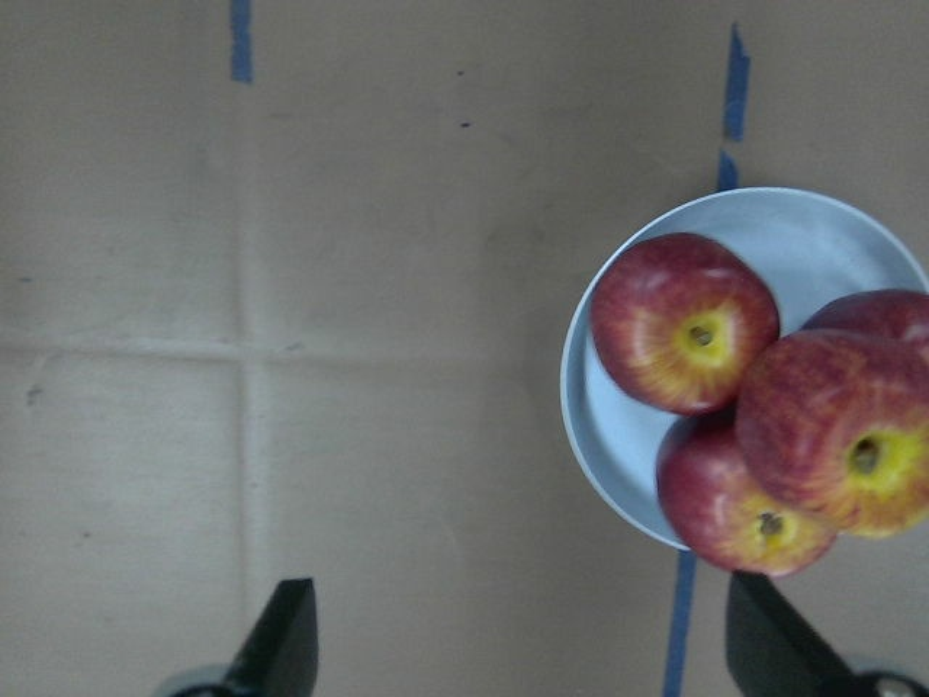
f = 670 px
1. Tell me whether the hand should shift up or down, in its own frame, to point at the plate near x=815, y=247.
up
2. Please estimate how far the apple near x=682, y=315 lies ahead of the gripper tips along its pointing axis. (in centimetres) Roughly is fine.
approx. 11 centimetres
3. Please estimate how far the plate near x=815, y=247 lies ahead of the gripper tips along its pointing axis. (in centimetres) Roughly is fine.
approx. 17 centimetres
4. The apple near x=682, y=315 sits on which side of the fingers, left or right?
right
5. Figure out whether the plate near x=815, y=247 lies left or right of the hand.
right
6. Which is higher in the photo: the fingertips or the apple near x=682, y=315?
the apple near x=682, y=315
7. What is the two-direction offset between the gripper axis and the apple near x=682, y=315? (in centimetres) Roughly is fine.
right: 7 centimetres; up: 6 centimetres
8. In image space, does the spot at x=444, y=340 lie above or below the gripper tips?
above
